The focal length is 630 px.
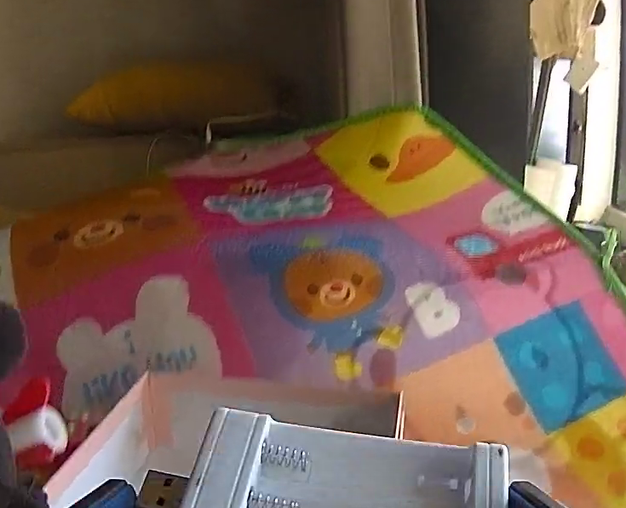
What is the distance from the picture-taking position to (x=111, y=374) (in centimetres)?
52.2

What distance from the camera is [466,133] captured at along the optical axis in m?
1.078

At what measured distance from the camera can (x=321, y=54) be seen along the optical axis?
52.15 inches

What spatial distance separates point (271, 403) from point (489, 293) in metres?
0.220

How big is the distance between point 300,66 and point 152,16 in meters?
0.349

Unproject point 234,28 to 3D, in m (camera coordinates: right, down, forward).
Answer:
(-0.169, -0.497, 1.324)

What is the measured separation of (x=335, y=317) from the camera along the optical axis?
53.3 cm

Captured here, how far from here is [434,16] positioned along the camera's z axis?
3.311 ft

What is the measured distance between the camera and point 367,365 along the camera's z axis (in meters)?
0.516

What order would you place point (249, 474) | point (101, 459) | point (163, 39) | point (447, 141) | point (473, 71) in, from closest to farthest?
point (249, 474), point (101, 459), point (447, 141), point (473, 71), point (163, 39)

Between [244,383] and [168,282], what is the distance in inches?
5.94

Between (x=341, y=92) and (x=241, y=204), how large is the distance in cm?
22.8

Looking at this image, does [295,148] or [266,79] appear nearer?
[295,148]

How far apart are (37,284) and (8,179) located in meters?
0.722

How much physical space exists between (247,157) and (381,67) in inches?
8.30

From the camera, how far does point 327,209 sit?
679 mm

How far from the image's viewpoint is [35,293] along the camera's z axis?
0.567 metres

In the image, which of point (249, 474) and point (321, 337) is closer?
point (249, 474)

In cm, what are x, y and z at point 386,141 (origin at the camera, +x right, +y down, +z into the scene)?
(8.9, -13.9, 76.9)

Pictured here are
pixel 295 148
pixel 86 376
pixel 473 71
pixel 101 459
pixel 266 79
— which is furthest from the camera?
pixel 266 79

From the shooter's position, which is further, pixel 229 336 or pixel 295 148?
pixel 295 148

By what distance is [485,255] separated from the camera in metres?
0.579

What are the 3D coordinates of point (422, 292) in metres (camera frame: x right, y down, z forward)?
(0.095, 0.032, 0.542)
